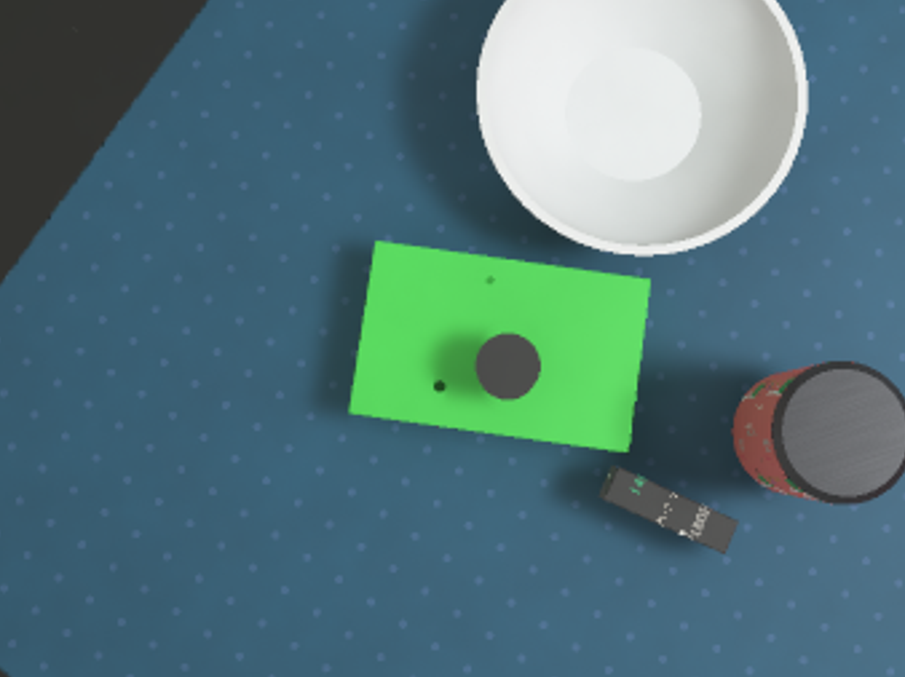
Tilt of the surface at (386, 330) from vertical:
90°
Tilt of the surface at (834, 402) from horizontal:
0°
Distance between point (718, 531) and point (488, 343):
152 mm
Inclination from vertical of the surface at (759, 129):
40°
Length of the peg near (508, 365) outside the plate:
33 mm
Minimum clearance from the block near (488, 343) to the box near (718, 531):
7 mm
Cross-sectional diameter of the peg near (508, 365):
33 mm
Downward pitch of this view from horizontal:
86°
